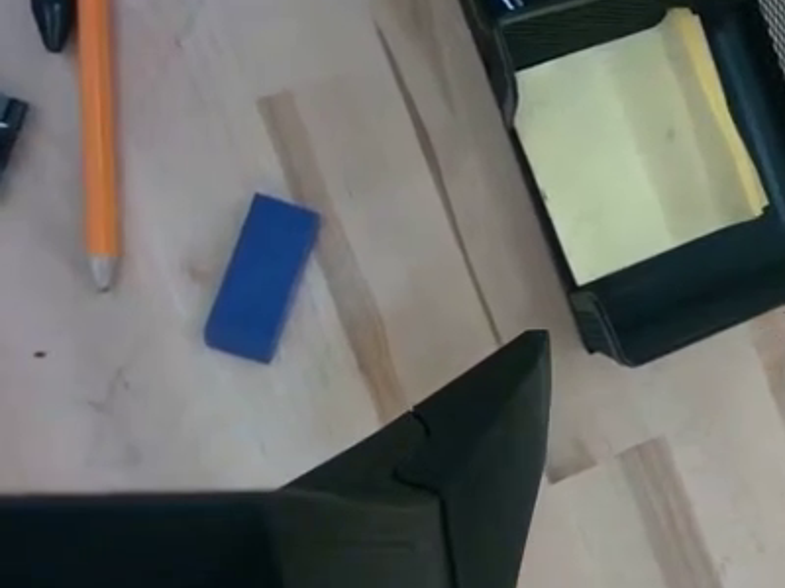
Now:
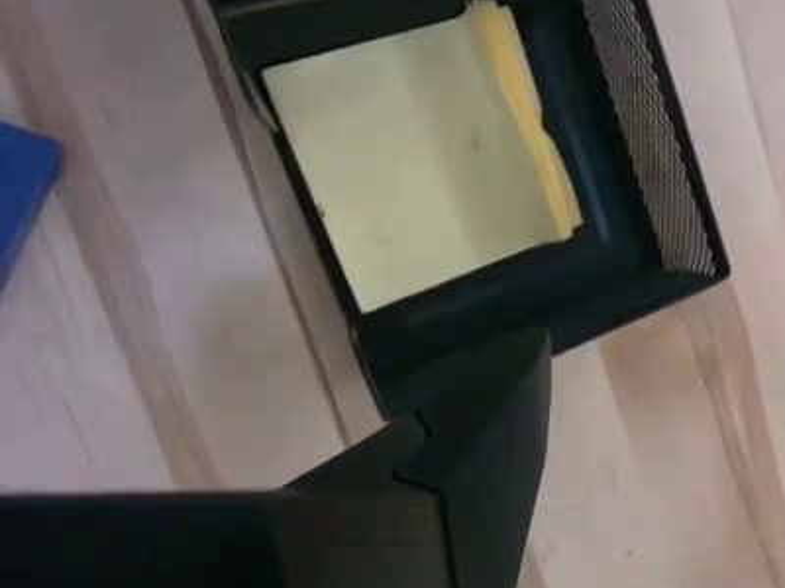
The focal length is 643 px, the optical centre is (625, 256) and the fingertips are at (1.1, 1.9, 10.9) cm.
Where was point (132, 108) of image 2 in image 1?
[368, 179]
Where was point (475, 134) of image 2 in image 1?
[671, 126]
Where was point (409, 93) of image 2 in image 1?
[615, 93]
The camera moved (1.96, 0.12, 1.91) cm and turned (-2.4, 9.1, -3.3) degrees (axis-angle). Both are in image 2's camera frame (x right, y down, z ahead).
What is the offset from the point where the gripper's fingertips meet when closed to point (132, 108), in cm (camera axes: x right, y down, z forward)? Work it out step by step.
In image 1: (368, 179)
Lens distortion: small
With the camera's turn undone = (368, 179) rotated by (2.4, -9.1, 3.3) degrees = (244, 125)
Disparity in x = 244 − 132 = 112 px
Pixels from centre = 244 − 625 = -381 px
Depth = (focal length × move right − pixels from centre × move ahead) ÷ disparity = (643 × 1.96 − (-381) × 1.91) ÷ 112 = (1260.28 − (-727.71)) ÷ 112 = 1987.99 ÷ 112 = 17.7 cm
Right of the camera ≈ -13.8 cm
Down from the camera ≈ -4.1 cm
Offset = (right, down, depth) − fingertips = (-13.8, -4.1, 17.7) − (1.1, 1.9, 10.9) = (-14.9, -6.0, 6.8) cm
If I closed now, would that point be between the fingertips? no
